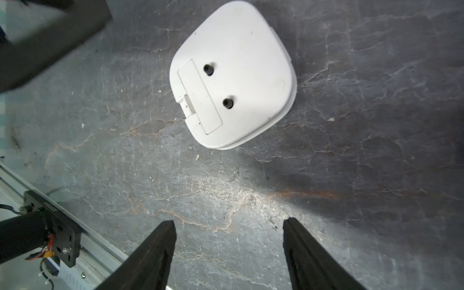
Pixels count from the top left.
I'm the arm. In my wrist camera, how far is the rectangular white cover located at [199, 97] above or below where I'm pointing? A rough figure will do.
58 mm up
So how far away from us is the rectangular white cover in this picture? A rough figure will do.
134 mm
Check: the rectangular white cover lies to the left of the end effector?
yep
